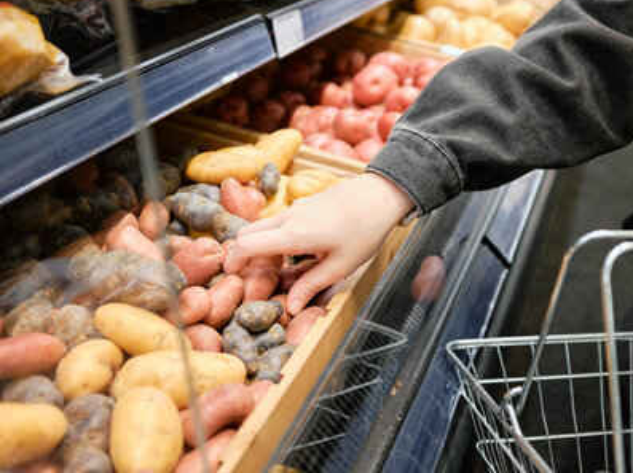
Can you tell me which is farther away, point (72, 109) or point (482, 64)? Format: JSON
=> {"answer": "point (482, 64)"}
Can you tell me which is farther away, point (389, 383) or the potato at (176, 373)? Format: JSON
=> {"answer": "point (389, 383)"}
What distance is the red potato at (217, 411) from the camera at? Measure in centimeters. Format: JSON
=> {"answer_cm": 74.0}
